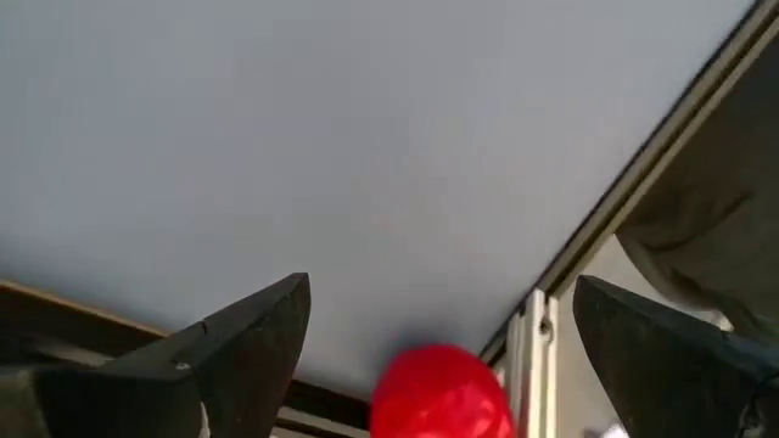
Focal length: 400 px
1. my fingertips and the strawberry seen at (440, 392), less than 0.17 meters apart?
Yep
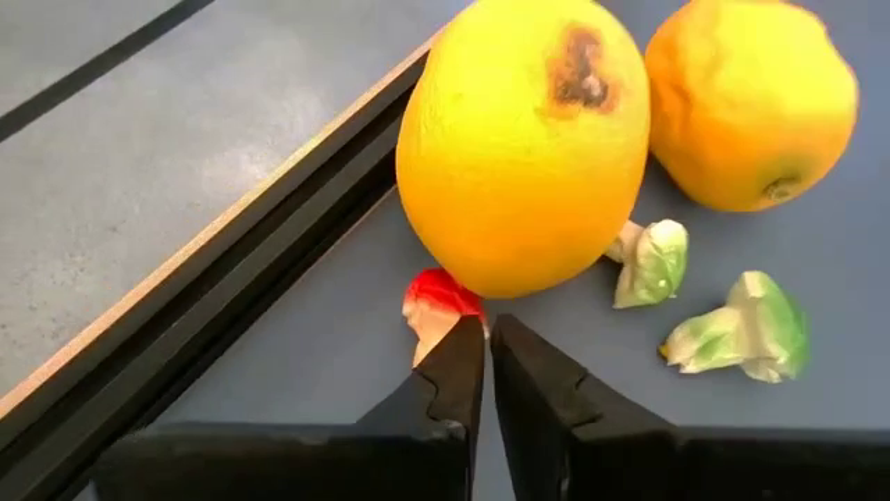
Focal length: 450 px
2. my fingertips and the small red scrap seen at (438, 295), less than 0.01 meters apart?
Nope
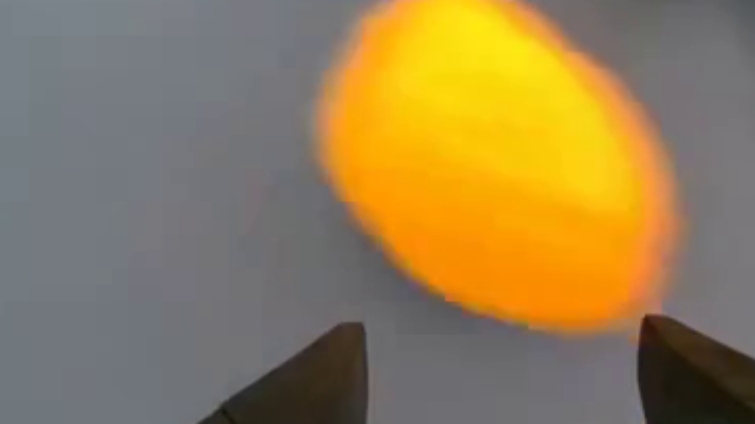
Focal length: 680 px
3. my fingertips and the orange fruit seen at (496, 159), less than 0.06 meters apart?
Yep
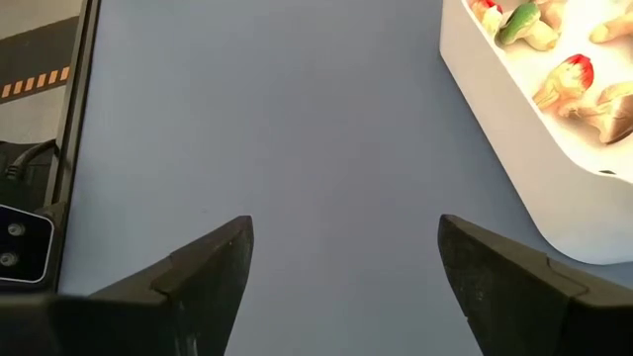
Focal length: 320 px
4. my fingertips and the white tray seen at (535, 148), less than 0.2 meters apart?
Yep
